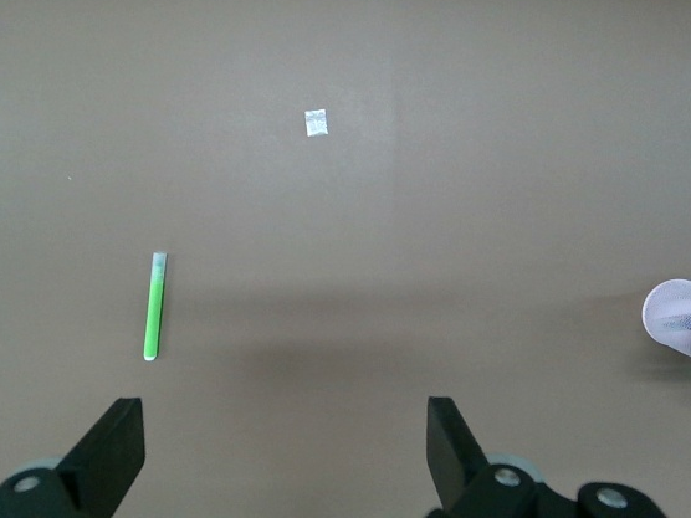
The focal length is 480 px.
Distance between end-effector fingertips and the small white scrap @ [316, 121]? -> 17.5 in
